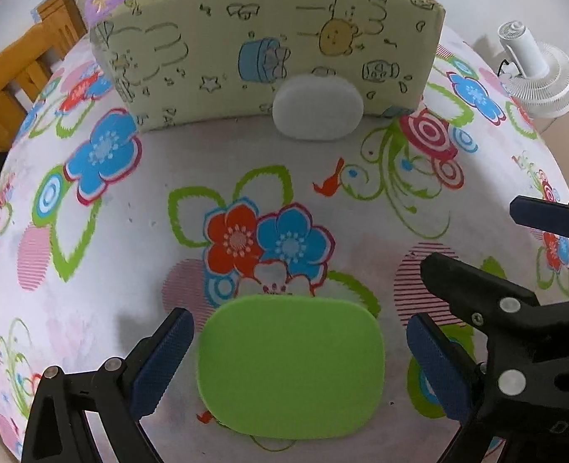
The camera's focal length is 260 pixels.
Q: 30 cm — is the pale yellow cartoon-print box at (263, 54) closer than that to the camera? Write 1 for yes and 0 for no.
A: 1
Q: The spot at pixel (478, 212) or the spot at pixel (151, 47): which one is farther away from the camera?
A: spot at pixel (478, 212)
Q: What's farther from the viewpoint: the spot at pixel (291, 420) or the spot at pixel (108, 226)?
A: spot at pixel (108, 226)
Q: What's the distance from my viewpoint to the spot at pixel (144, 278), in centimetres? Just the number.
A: 13
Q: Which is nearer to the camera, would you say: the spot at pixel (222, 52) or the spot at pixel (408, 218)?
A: spot at pixel (222, 52)
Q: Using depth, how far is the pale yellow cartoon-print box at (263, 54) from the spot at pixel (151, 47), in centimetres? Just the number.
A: 6
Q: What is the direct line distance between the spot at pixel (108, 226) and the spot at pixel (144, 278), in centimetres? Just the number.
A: 5
